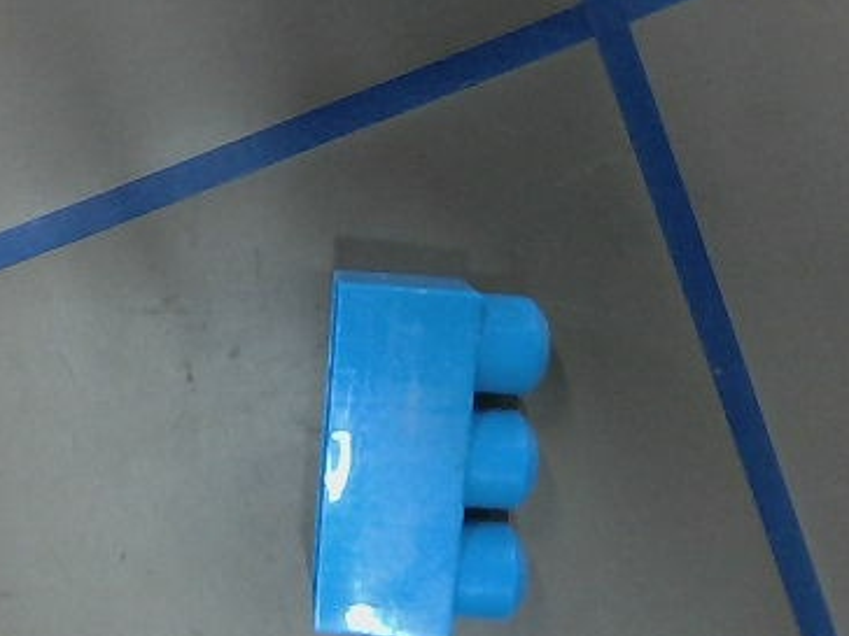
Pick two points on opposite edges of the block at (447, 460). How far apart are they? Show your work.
Physical size ≈ 5.8 cm
Edges: (321, 451), (535, 467)
Size in the image = √((535 − 321)² + (467 − 451)²) = 215 px
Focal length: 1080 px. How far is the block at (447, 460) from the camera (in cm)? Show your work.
Depth = focal length × physical size ÷ size in the image = 1080 × 5.8 ÷ 215 = 29.1 cm
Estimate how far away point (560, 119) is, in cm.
30.3
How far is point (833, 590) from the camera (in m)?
0.32
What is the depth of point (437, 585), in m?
0.29
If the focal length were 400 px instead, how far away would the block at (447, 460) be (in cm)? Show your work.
Depth = focal length × physical size ÷ size in the image = 400 × 5.8 ÷ 215 = 10.8 cm
